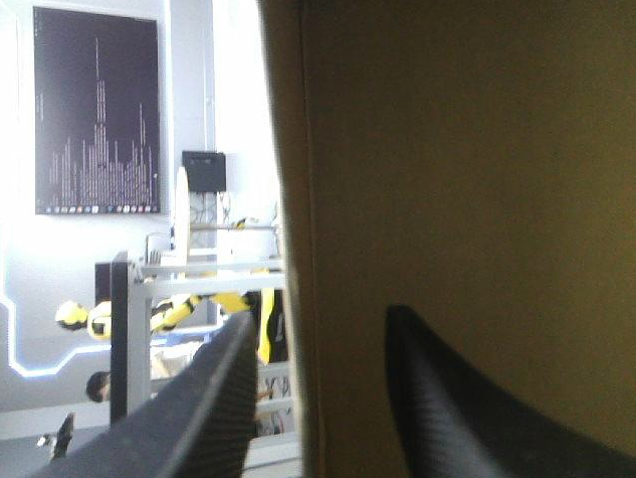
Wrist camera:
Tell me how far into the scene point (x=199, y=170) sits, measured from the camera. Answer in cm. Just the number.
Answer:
555.7
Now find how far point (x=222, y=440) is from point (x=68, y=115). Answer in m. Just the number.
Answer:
5.913
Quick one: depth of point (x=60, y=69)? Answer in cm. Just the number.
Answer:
515.9
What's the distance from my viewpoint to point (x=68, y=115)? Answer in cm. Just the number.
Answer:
521.8
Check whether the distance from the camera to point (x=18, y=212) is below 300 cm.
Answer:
no
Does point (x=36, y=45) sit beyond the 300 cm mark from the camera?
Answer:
yes
